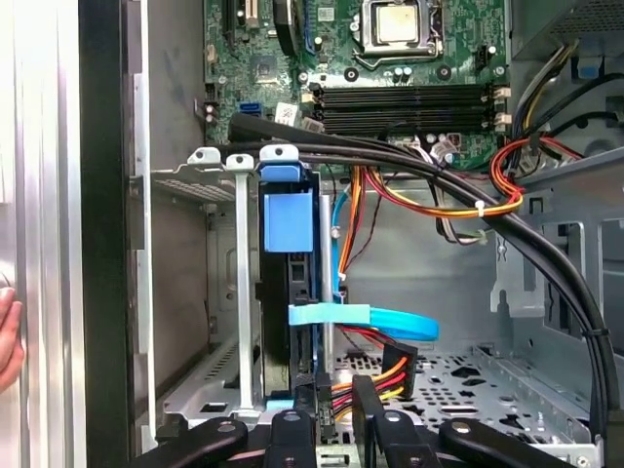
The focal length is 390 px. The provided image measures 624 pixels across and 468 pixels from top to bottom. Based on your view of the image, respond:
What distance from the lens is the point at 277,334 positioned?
0.177m

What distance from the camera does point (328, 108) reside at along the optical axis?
0.307 meters

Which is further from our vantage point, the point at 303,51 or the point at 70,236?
the point at 70,236

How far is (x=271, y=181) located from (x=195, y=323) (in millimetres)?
151

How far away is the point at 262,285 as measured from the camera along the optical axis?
176 millimetres

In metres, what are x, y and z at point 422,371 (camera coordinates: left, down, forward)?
(-0.079, 0.096, 0.277)

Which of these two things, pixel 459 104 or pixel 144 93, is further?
pixel 459 104

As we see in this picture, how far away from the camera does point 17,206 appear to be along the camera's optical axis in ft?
1.107

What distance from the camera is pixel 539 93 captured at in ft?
0.977

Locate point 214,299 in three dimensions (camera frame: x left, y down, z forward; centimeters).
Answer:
(8.3, 5.2, 32.7)

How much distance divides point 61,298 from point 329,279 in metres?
0.277

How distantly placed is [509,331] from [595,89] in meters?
0.211

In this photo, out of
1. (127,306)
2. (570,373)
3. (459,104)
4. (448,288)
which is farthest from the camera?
(448,288)

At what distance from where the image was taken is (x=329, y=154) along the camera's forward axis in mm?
244

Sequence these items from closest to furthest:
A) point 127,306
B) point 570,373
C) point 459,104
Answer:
1. point 127,306
2. point 570,373
3. point 459,104

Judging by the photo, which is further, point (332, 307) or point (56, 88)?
point (56, 88)

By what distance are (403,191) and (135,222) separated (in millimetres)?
224

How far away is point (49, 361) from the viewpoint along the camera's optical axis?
33.7 centimetres

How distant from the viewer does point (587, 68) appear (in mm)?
314

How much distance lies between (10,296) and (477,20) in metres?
0.455

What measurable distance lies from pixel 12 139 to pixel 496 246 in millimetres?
410

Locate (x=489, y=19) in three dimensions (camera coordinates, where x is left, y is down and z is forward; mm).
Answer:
(-144, -177, 309)

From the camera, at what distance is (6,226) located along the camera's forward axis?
13.30 inches
